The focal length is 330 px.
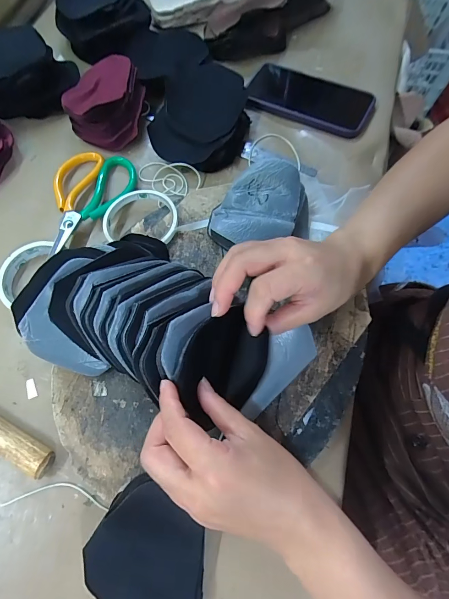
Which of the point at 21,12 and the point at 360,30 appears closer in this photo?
the point at 360,30

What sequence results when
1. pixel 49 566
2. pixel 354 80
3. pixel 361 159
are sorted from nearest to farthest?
pixel 49 566 < pixel 361 159 < pixel 354 80

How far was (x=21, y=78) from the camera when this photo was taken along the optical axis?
39.4 centimetres

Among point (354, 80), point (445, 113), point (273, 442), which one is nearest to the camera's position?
point (273, 442)

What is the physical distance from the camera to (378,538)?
1.104 feet

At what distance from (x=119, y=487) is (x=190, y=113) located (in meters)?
0.420

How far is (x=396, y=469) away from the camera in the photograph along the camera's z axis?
358 millimetres

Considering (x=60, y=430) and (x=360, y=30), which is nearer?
(x=60, y=430)

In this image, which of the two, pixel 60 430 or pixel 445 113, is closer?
pixel 60 430

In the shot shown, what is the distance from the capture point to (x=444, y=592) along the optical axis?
1.135 feet

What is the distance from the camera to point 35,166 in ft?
1.367

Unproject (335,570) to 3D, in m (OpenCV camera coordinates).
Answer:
(0.066, 0.166, 0.201)

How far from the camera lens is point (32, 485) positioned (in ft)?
0.918

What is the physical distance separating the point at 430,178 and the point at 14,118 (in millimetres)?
502

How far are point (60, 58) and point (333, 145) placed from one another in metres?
0.402

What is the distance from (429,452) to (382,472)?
6.3 cm

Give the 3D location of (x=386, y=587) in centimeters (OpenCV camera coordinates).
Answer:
(9.8, 17.8, 20.5)

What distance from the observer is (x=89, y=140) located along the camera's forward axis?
417mm

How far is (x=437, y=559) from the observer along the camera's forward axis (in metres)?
0.341

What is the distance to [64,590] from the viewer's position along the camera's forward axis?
0.249 metres

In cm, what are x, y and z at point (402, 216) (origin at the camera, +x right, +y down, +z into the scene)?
(15.5, -7.2, 30.9)

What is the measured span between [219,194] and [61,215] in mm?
193

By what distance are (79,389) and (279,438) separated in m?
0.192
